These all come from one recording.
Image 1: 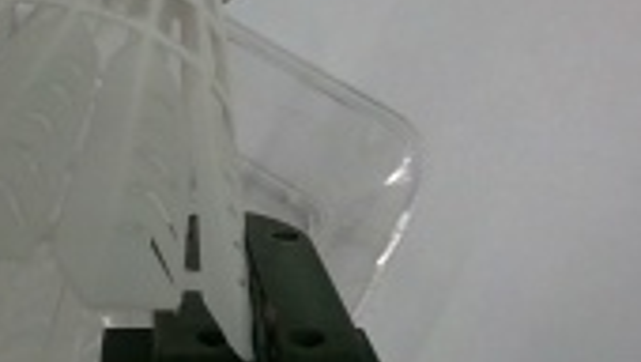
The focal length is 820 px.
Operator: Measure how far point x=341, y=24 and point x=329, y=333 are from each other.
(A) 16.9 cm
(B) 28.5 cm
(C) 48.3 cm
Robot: A
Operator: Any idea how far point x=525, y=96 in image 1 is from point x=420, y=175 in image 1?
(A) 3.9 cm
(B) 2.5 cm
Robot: A
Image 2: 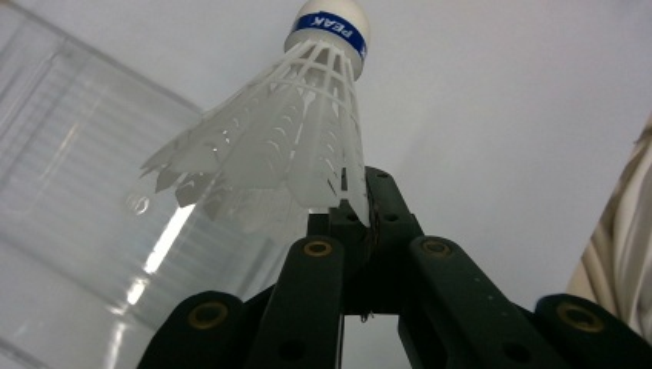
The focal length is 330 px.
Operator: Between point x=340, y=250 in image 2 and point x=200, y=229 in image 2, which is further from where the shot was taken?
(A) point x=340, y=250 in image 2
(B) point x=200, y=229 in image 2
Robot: B
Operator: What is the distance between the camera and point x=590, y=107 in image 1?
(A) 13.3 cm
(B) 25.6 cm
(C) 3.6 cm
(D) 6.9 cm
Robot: B
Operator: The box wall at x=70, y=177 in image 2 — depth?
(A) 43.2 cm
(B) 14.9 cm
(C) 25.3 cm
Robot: C
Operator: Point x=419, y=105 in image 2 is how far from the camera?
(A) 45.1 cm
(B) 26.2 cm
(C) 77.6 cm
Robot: B
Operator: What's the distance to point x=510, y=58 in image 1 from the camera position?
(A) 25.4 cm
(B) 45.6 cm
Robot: A
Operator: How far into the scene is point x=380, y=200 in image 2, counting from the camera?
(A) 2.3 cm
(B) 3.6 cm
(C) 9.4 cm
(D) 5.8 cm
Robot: C
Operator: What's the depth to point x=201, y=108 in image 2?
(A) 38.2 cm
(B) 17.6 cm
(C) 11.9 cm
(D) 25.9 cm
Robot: D
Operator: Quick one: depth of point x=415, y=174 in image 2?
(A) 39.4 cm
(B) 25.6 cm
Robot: B
